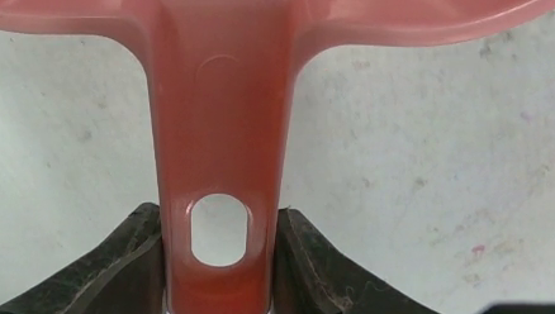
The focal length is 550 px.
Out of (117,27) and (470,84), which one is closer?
(117,27)

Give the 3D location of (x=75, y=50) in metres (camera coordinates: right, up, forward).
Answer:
(-0.058, 0.031, 0.153)

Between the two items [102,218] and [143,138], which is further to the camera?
[102,218]

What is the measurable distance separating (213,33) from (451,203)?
148 millimetres

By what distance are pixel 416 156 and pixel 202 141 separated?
0.361ft

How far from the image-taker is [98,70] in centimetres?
15.8

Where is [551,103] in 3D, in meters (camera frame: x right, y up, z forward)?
(0.092, 0.018, 0.192)

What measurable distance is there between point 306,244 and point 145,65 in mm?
46

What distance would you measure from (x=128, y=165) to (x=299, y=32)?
0.335 feet

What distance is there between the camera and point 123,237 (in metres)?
0.110

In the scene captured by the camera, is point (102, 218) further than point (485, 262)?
No

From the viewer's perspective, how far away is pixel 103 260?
9.7 cm

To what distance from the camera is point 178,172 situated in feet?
0.368

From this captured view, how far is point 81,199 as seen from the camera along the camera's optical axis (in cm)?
19.0

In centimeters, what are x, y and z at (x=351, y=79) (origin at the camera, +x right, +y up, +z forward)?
(2.3, 2.4, 17.4)

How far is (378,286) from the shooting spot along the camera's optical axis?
91 mm

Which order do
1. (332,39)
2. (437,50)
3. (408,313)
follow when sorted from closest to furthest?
(408,313) < (332,39) < (437,50)

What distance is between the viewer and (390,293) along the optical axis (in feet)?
0.286

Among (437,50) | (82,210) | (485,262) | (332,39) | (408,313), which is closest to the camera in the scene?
(408,313)

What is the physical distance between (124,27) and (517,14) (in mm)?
67

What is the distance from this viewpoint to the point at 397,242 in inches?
9.06

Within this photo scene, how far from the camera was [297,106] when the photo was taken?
17.7cm

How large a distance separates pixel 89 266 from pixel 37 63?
0.276ft
